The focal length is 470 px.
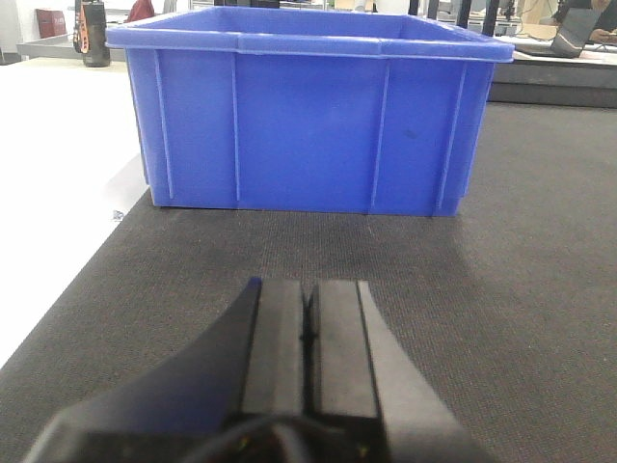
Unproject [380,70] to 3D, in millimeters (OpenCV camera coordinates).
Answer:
(72, -120, 412)

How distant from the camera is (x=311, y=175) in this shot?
461mm

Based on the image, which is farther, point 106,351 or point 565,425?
point 106,351

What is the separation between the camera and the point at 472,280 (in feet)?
1.248

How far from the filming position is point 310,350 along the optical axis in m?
0.087

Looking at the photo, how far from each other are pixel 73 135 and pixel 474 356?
2.312 feet

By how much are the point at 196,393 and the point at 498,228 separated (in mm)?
452

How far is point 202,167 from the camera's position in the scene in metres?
0.457

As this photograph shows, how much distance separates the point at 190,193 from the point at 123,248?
0.090 meters

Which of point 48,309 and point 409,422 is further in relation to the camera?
point 48,309

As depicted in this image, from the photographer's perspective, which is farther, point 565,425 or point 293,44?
point 293,44

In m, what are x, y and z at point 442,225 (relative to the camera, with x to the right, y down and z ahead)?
(0.143, 0.015, 0.467)

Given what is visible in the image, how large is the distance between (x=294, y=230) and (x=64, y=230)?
230 mm

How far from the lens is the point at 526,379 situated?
0.933 ft

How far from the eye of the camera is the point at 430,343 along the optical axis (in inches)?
12.19

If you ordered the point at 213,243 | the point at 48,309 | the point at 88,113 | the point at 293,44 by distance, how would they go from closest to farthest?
the point at 48,309 < the point at 293,44 < the point at 213,243 < the point at 88,113

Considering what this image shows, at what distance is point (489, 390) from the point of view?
276 mm

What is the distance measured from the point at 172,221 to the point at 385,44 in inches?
9.88

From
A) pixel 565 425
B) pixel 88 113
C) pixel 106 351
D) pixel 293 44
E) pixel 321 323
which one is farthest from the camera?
pixel 88 113

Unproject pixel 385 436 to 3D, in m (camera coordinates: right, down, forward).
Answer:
(0.012, 0.031, 0.065)

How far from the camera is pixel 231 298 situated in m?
0.347

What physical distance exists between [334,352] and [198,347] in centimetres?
2.4

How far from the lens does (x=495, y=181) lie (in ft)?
1.923
